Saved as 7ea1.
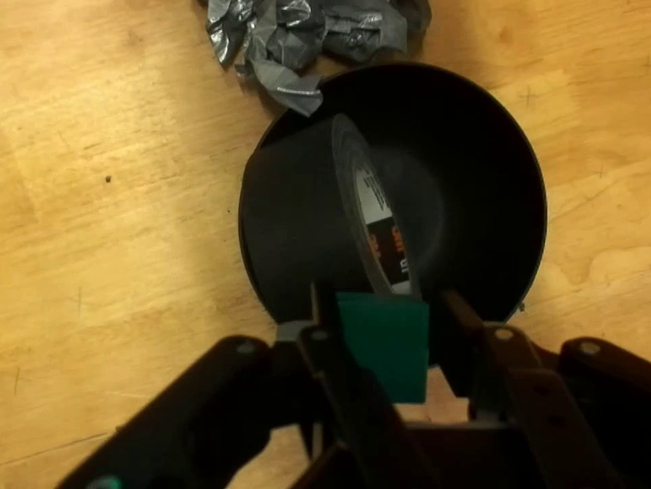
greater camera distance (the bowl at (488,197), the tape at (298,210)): The bowl.
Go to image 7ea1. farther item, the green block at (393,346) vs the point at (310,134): The point at (310,134).
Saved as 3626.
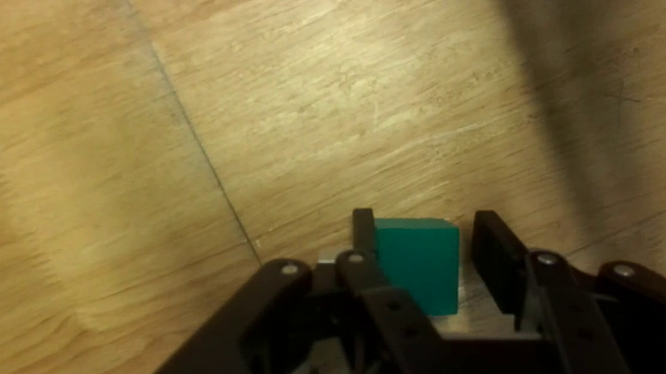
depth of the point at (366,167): 182 millimeters.
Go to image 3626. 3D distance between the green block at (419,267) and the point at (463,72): 83 millimeters.
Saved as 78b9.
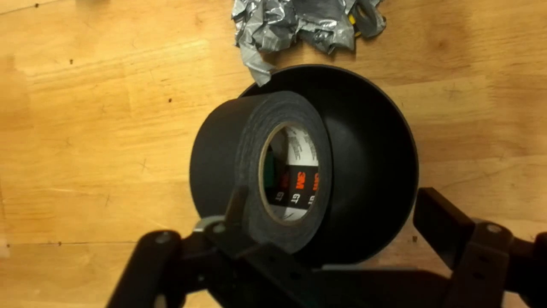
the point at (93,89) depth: 381 millimeters.
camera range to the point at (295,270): 86 millimeters.
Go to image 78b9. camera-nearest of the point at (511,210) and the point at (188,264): The point at (188,264).
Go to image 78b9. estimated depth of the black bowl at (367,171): 306 millimeters.
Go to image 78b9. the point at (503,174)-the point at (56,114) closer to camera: The point at (503,174).
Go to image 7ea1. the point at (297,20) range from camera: 275 millimeters.
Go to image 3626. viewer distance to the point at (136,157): 179 millimeters.
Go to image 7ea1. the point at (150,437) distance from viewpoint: 88 millimeters.
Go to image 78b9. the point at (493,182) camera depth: 289 millimeters.
